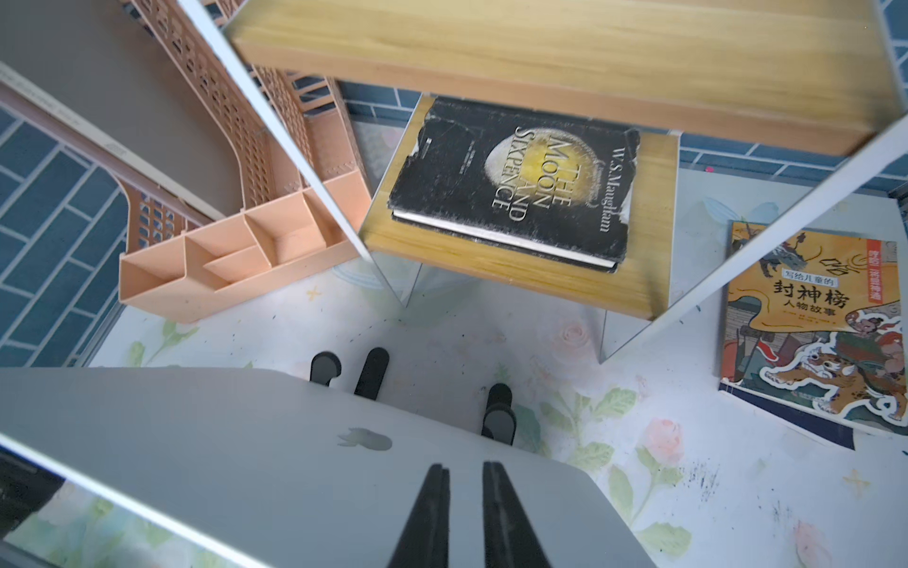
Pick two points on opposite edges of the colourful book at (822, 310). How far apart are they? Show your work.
Actual size ≈ 23.8 cm
Endpoints: (812, 414), (830, 234)
Size in the image = √((830 - 812)² + (414 - 234)²) = 181 px
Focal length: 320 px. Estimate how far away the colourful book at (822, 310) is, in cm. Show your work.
Depth = focal length × actual size / size in the image = 320 × 23.8 / 181 = 42.1 cm
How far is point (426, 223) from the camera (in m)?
0.315
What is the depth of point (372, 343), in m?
0.451
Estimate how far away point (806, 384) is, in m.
0.376
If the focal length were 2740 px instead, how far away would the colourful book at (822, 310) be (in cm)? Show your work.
Depth = focal length × actual size / size in the image = 2740 × 23.8 / 181 = 360.3 cm
